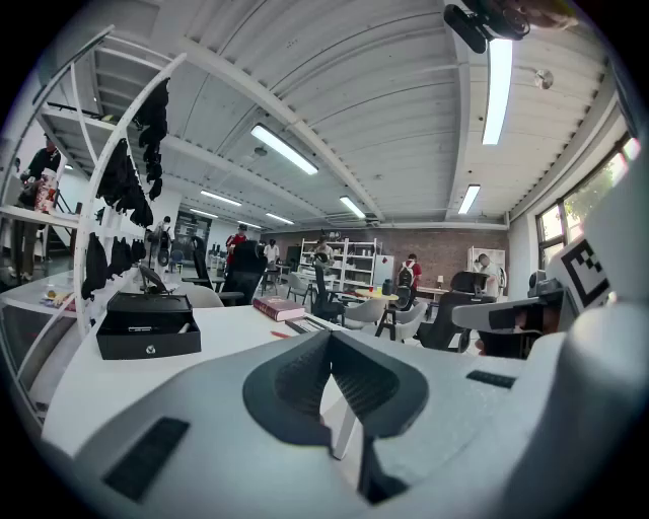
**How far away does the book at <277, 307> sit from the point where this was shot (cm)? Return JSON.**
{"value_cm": 59.7}

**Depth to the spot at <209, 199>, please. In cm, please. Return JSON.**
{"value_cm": 381.6}

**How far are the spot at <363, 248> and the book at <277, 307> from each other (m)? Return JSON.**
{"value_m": 4.180}

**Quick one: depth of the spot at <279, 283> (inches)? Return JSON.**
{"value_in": 178.0}

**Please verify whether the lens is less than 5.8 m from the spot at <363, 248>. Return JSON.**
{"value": true}

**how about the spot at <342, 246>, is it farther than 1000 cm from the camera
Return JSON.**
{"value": false}

